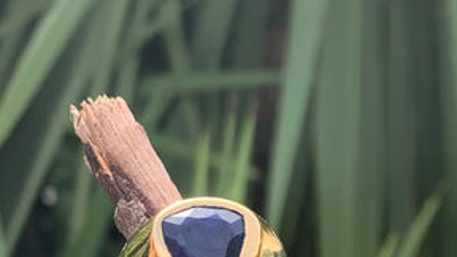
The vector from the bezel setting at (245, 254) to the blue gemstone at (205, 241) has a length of 0.5 cm.
